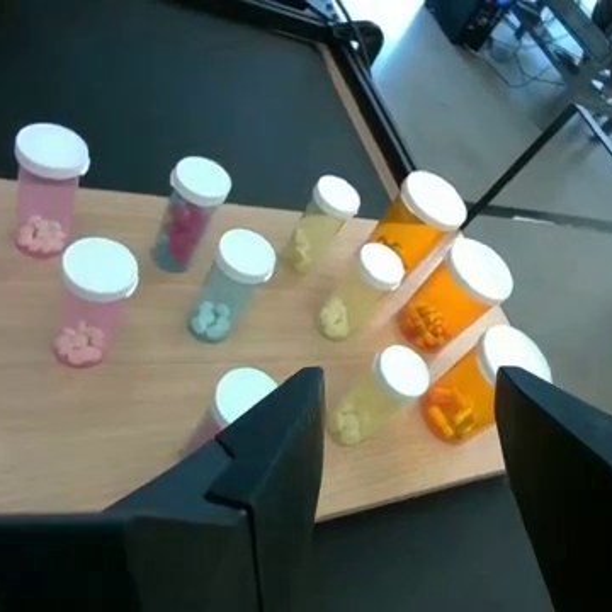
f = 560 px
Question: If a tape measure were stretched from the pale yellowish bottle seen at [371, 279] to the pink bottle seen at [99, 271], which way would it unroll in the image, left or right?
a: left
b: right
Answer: a: left

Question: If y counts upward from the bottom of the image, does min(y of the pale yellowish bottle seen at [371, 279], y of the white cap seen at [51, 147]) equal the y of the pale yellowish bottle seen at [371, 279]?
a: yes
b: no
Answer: a: yes

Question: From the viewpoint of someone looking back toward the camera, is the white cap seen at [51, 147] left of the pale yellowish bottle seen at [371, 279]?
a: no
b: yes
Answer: a: no

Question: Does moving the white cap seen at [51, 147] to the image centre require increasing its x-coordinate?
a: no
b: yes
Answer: b: yes

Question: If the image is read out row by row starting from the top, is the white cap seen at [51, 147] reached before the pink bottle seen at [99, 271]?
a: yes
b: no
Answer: a: yes

